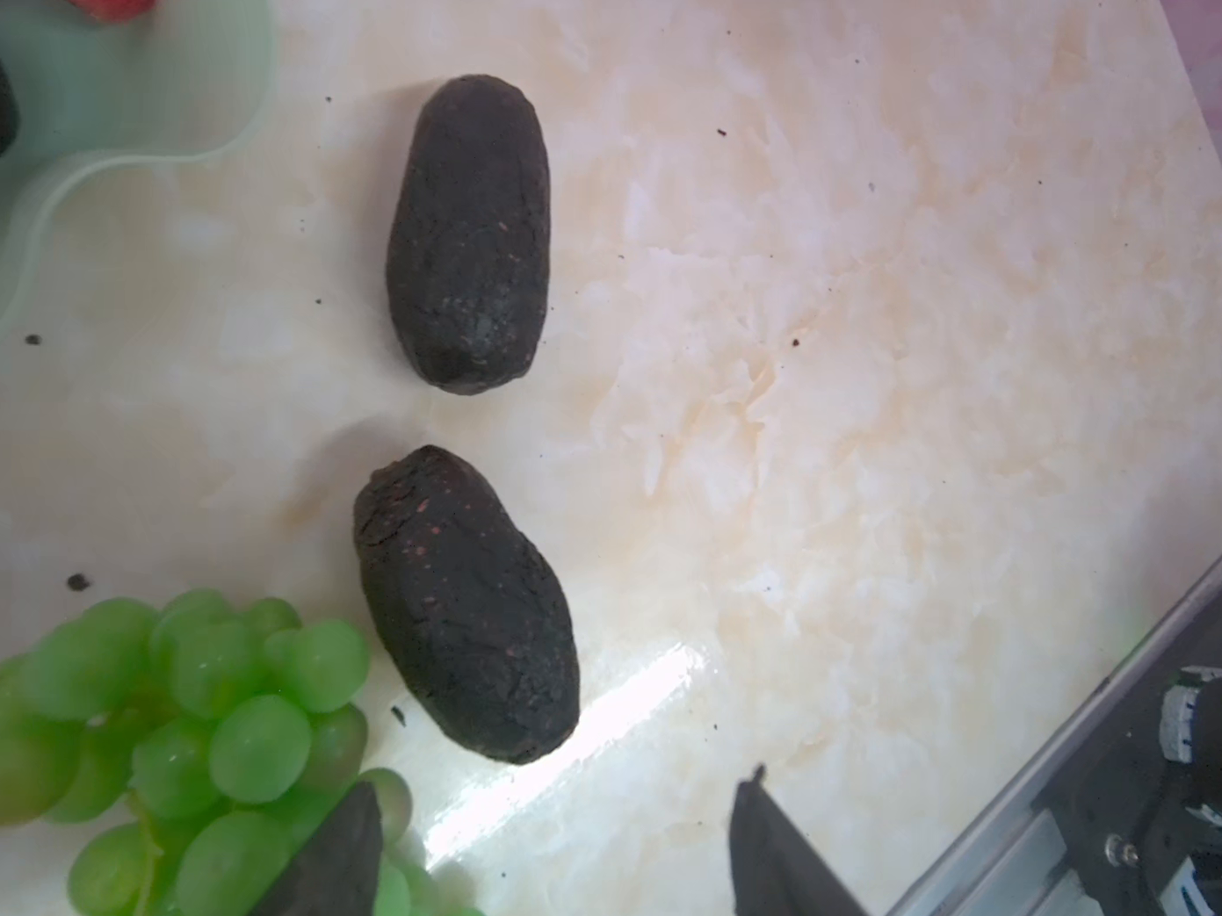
Q: For this image, determine the depth of the desk at 871,410. I need it in cm.
A: In camera coordinates, the desk at 871,410 has a depth of 26.5 cm.
Q: Give me the width of the grapes at 188,728, please. I need it in cm.
A: Side to side, the width of the grapes at 188,728 is about 1.6 cm.
Q: Tell me the distance between the grapes at 188,728 and the desk at 871,410. I need it in cm.
A: The direct distance between the grapes at 188,728 and the desk at 871,410 works out to 27.2 cm.
